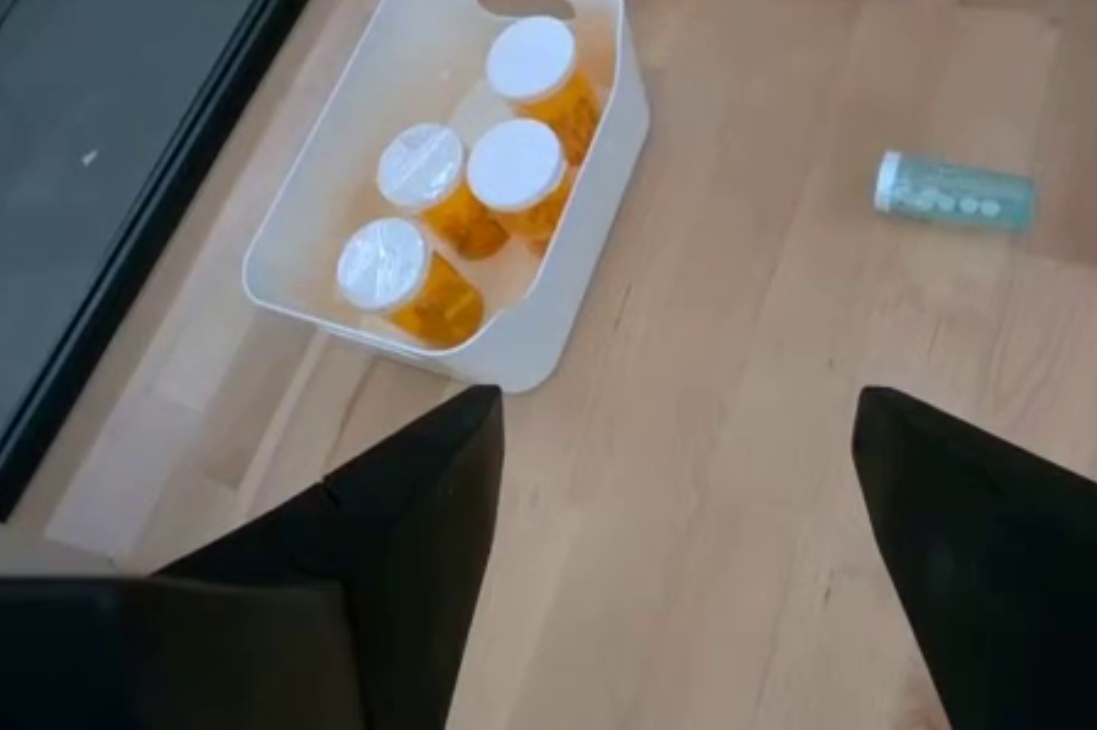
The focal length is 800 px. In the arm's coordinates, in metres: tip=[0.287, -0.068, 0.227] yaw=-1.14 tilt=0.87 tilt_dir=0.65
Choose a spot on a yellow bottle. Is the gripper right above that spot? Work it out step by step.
Yellow bottle: pixel (537, 79)
Spot straight below the gripper: (781, 624)
Gap right in the image ≈ -0.085 m
Gap up in the image ≈ 0.235 m
Image right, in the arm's axes = (cos(yaw), sin(yaw)) = (cos(-1.14), sin(-1.14)) = (0.418, -0.909)
Image up, in the arm's axes = (-sin(yaw), cos(yaw)) = (0.909, 0.418)
Move = gap right * image right + gap up * image up = -0.085 * (0.418, -0.909) + 0.235 * (0.909, 0.418) = (0.178, 0.175) m
Goal = tip + move = (0.287, -0.068) + (0.178, 0.175) = (0.465, 0.107) m
Length of the move = sqrt(0.178^2 + 0.175^2) = 0.250 m
Lined up (within 0.02 m)? 0.250 >= 0.02, so no
